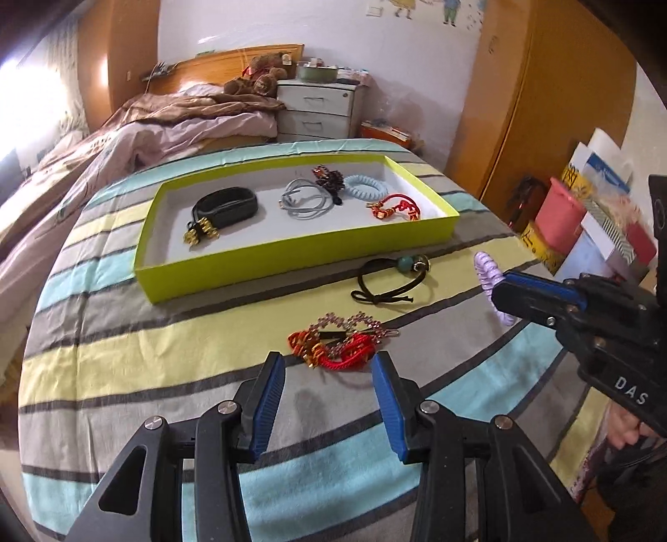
The spot at pixel x=120, y=347 sits 12.9 cm from the camera.
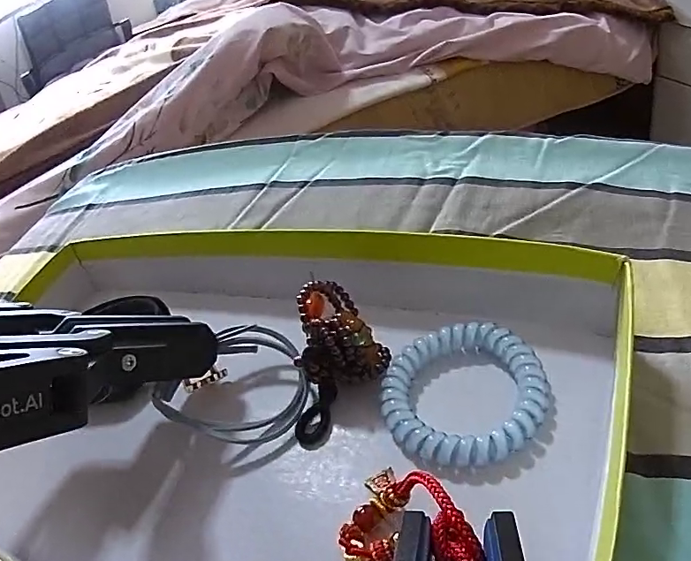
The spot at pixel x=228, y=466 sits 16.8 cm from the camera.
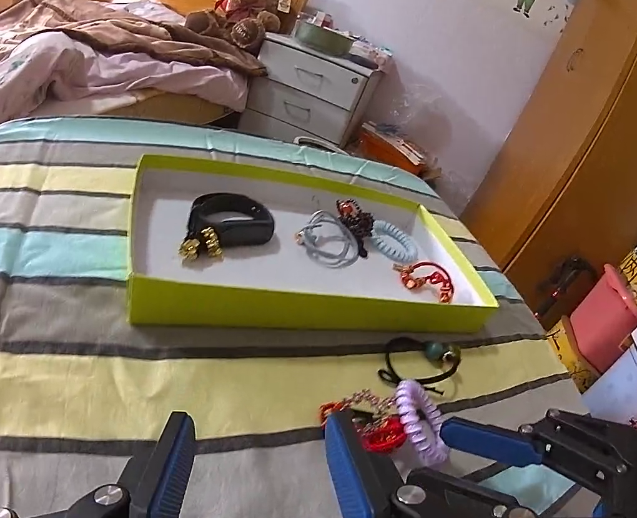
The spot at pixel x=263, y=407 sits 18.0 cm from the camera.
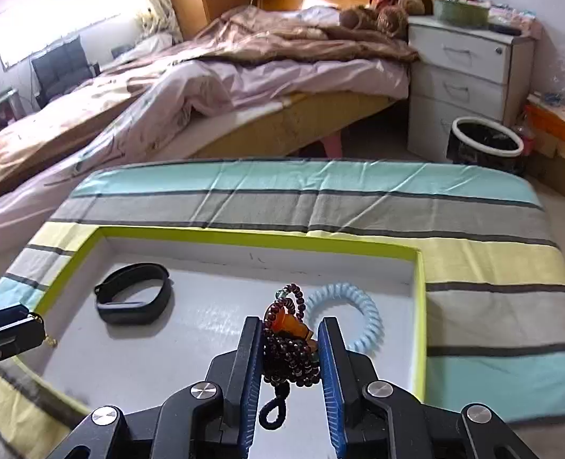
The spot at pixel x=302, y=334 sits 11.6 cm from the camera.
